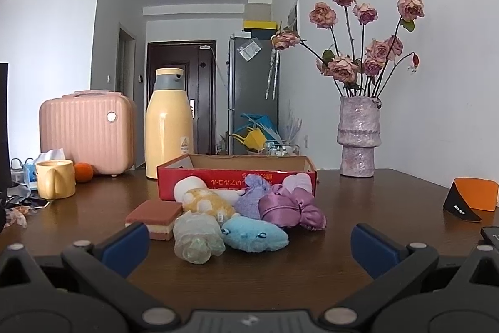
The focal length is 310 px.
Is the light-blue plush located at 244,234 narrow enough for a parallel gripper with a 60 mm stroke? (yes/no)
yes
is the light-blue plush located at 244,234 farther from the camera than the red cardboard box located at 221,171 or closer? one word please
closer
Camera directions only: what left/right, up/down and forward/back move takes the light-blue plush located at 244,234 to the purple plush located at 258,186? Answer in millimeters. Use signs: + is right and down and forward.
[+20, -40, +167]
To get the red cardboard box located at 221,171 onto the light-blue plush located at 244,234, is the required image direction down or up?
down
